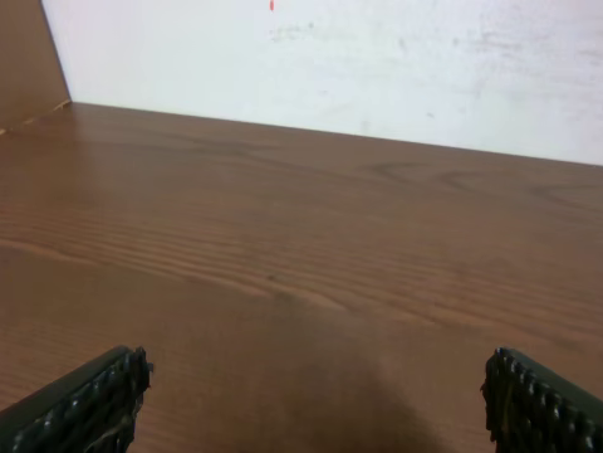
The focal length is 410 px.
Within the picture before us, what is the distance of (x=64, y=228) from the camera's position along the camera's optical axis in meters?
0.403

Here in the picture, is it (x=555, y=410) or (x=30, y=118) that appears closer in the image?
(x=555, y=410)

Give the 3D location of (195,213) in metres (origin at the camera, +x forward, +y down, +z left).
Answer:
(0.431, -0.014, 0.110)

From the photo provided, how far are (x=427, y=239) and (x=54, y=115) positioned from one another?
0.591 meters

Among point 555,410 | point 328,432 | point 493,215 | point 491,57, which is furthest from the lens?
point 491,57

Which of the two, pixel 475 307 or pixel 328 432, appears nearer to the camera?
pixel 328 432

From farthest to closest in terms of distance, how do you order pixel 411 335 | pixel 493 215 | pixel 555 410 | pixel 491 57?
pixel 491 57 > pixel 493 215 > pixel 411 335 > pixel 555 410

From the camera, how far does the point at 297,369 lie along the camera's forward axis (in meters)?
0.280

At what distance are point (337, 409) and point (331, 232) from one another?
0.620 feet

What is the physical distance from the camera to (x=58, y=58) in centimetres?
64.6

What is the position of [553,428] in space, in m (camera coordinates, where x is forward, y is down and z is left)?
(0.070, 0.036, -0.045)

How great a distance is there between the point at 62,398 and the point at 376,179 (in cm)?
45.9

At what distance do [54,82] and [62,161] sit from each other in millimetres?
214

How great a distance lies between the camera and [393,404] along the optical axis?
0.259 m

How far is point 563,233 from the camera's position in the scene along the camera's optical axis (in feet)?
1.375

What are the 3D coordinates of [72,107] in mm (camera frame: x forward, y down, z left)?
(670, -192, 370)

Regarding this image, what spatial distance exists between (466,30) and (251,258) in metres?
0.392

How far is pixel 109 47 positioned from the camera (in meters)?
0.621

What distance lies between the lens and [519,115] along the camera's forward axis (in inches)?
21.18

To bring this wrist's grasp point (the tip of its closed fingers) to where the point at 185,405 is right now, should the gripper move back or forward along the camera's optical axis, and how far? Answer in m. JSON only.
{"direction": "forward", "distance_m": 0.162}

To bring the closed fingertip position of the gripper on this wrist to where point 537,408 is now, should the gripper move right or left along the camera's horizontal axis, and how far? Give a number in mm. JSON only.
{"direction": "right", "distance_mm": 41}

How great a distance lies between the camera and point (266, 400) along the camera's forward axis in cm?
26.1

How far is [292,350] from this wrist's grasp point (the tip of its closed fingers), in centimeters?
20.5

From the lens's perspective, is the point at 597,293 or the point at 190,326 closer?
the point at 190,326

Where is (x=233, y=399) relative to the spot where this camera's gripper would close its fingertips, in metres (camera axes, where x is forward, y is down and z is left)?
(0.166, 0.076, 0.046)

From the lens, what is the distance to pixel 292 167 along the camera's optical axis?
0.520m

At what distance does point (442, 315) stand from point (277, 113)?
409 mm
